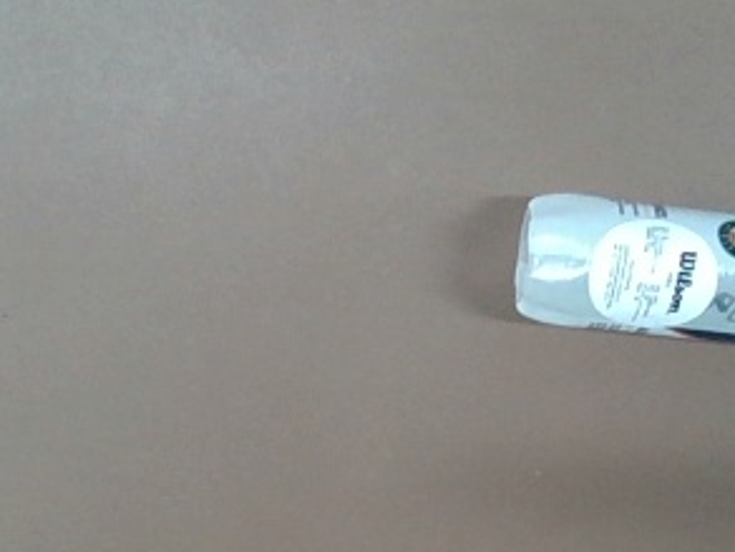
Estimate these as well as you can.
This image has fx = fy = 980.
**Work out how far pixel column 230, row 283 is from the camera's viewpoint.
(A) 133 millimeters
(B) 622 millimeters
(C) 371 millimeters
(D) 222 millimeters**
B

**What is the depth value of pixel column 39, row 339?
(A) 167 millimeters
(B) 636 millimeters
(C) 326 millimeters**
B

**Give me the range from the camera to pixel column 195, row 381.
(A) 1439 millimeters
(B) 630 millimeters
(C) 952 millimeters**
B

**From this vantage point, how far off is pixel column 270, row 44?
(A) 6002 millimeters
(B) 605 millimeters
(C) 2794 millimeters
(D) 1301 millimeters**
B

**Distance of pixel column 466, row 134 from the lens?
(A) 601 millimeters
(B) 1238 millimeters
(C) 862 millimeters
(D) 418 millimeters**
A

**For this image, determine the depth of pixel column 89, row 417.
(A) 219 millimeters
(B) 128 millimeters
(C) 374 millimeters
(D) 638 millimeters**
D

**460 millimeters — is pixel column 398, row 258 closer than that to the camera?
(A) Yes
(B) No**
B

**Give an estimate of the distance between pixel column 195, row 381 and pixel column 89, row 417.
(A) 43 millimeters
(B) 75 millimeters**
B

